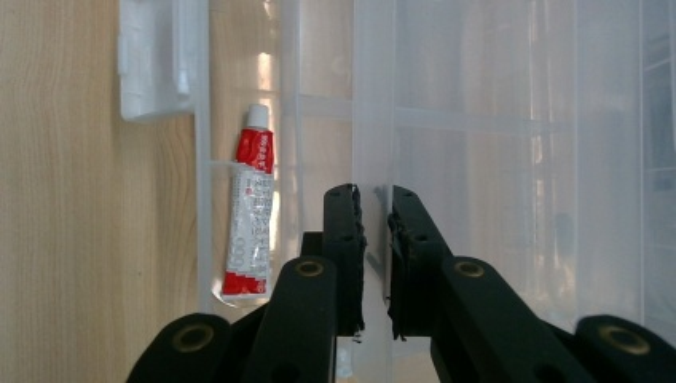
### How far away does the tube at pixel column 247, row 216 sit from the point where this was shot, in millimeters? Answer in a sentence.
The tube at pixel column 247, row 216 lies at roughly 231 millimeters from the camera.

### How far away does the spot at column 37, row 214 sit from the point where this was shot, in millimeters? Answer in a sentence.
The spot at column 37, row 214 lies at roughly 198 millimeters from the camera.

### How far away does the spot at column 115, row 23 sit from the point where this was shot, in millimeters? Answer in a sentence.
The spot at column 115, row 23 lies at roughly 218 millimeters from the camera.

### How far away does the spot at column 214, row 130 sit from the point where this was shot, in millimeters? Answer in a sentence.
The spot at column 214, row 130 lies at roughly 239 millimeters from the camera.

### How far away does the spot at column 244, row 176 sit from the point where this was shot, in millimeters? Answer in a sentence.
The spot at column 244, row 176 lies at roughly 229 millimeters from the camera.

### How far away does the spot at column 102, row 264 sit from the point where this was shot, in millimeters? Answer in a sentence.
The spot at column 102, row 264 lies at roughly 210 millimeters from the camera.

